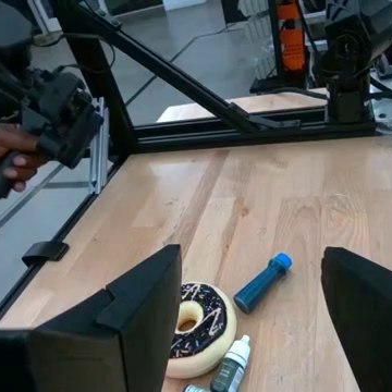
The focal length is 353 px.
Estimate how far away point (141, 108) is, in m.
2.86
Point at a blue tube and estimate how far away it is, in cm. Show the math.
Position in the image: (260, 281)
Endpoints: (239, 307), (288, 257)
Apparent size = sqrt((288 - 239)^2 + (307 - 257)^2) = 70 px
True size: about 6.5 cm
Depth = focal length * true size / apparent size = 353 * 6.5 / 70 = 32.8 cm
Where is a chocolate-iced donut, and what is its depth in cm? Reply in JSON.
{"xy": [198, 316], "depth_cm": 28.6}
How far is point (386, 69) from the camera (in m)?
0.55
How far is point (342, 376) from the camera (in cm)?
25.0
